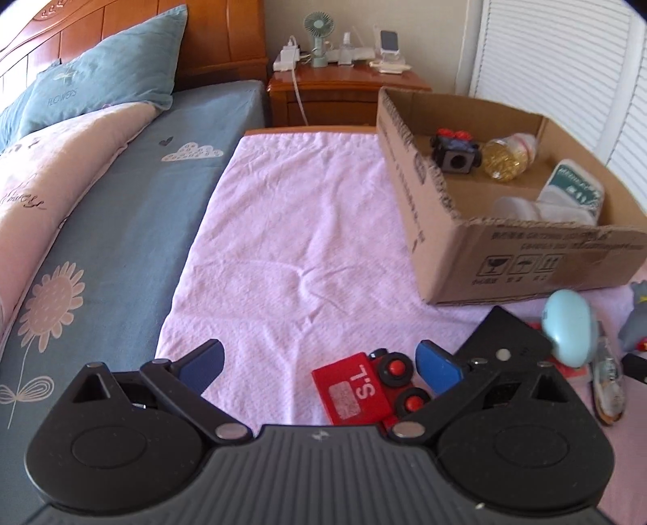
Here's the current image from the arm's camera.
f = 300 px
Let me know the depth of the spot at (186, 158). In cm, please.
Approximately 50.3cm
Which lies at a shorter distance from the camera: the spot at (560, 318) or the spot at (329, 475)?
The spot at (329, 475)
For this image, determine the depth of the spot at (488, 261). In cm, please.
Approximately 15.4cm
Tell me the distance from the viewpoint to the spot at (521, 150). In cm, please.
Approximately 24.1cm
does the spot at (470, 407) sit closer to the lens than the spot at (480, 161) does
Yep
Let me check the distance from the spot at (470, 407) to the spot at (480, 161). In cm, please.
Approximately 27.8cm
For the log: distance between the spot at (560, 318) and the spot at (521, 150) in cm?
Approximately 18.8cm
